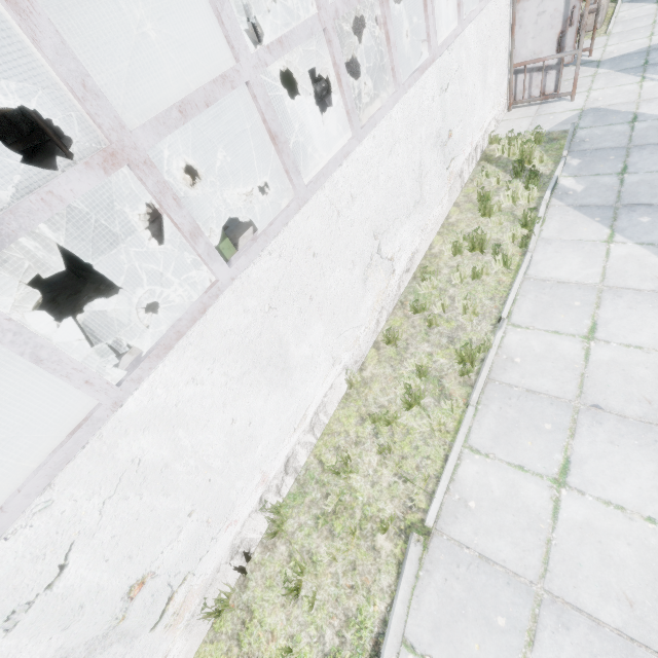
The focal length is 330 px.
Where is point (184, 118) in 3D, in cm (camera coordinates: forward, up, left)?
(242, 155, 106)

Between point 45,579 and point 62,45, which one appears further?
point 45,579

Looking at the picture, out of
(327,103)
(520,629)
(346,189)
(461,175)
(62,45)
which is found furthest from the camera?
(327,103)

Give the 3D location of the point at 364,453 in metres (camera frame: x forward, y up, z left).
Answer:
(4.37, -1.66, -0.47)

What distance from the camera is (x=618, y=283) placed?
4.69 metres

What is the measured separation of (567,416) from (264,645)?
13.6 feet

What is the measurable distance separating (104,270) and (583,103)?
46.7 feet

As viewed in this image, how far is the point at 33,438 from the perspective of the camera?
271 inches

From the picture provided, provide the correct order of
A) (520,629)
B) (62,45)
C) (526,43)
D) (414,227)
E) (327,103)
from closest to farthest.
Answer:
1. (62,45)
2. (520,629)
3. (414,227)
4. (526,43)
5. (327,103)

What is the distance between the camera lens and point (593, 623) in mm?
2771

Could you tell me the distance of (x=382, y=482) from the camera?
13.3 feet

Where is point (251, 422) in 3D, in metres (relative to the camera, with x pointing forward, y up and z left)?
(3.57, -1.01, 0.84)

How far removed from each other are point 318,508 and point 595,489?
3.01m

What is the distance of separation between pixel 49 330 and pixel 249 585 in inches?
402

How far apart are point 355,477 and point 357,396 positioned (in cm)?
117

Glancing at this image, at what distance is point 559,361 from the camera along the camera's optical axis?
4.27 metres

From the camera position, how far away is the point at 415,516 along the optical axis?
371 centimetres

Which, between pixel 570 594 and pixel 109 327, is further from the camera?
pixel 109 327

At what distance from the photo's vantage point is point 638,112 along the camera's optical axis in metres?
7.09

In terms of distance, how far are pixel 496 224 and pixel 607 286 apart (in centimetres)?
224

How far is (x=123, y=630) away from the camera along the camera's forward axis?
2836mm

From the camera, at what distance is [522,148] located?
23.1 ft

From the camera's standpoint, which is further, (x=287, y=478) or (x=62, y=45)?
(x=287, y=478)
